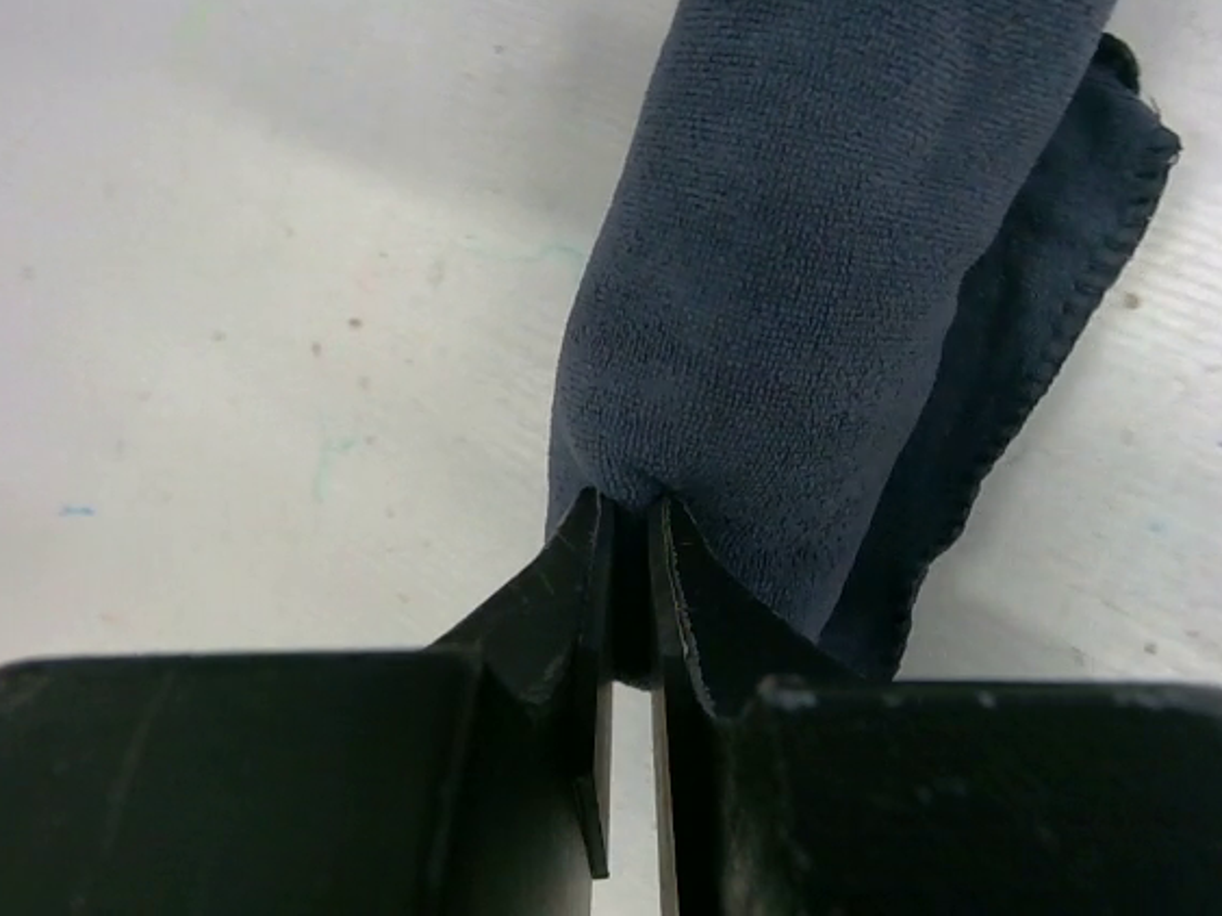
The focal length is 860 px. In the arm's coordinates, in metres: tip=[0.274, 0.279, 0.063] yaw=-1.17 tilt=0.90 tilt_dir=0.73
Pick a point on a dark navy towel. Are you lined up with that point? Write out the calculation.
Dark navy towel: at (880, 46)
Where the gripper would land if lowered straight down: (720, 477)
Gap right in the picture: about 0.042 m
Gap up in the picture: about 0.073 m
Picture right, in the arm's axes = (cos(yaw), sin(yaw)) = (cos(-1.17), sin(-1.17)) = (0.390, -0.921)
Picture up, in the arm's axes = (-sin(yaw), cos(yaw)) = (0.921, 0.390)
Move = gap right * picture right + gap up * picture up = 0.042 * (0.390, -0.921) + 0.073 * (0.921, 0.390) = (0.084, -0.010) m
Target = tip + move = (0.274, 0.279) + (0.084, -0.010) = (0.358, 0.269) m
Distance to move = sqrt(0.084^2 + (-0.010)^2) = 0.085 m
Lined up (within 0.02 m)? 0.085 >= 0.02, so no
